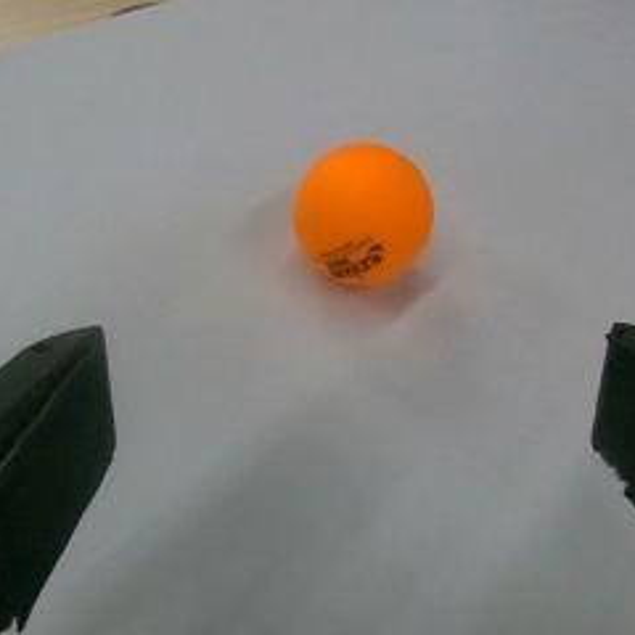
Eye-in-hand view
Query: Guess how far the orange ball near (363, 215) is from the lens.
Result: 14.8 cm.
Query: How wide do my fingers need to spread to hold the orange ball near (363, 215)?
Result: 3.8 cm.
